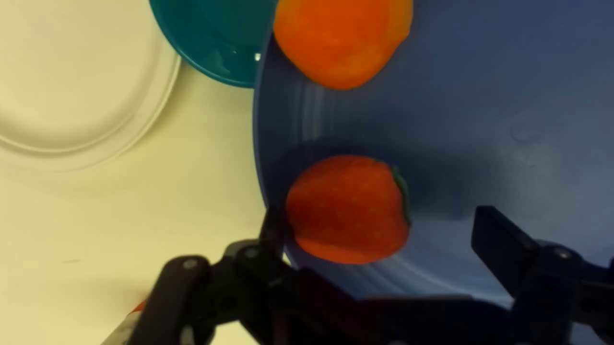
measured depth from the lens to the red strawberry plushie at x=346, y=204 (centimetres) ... 14.4
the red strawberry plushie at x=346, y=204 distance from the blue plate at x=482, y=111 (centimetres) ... 8.7
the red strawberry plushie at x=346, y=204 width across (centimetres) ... 5.1
